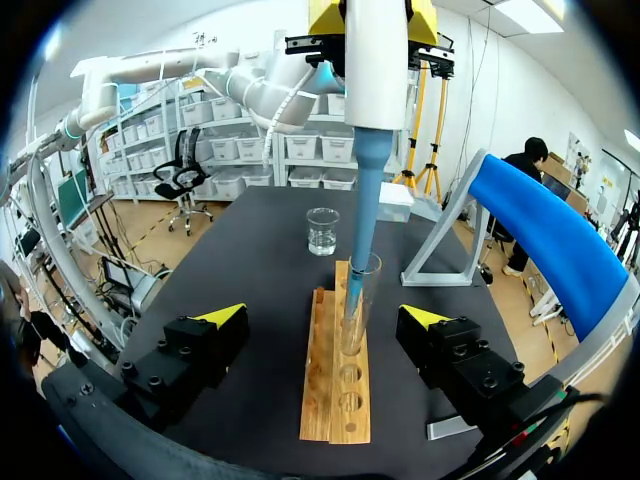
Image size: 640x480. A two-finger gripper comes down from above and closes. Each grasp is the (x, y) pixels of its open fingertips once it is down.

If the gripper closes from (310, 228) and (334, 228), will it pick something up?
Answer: No

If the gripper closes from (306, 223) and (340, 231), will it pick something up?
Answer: Yes

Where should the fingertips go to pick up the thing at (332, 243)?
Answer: [[301, 227], [343, 229]]

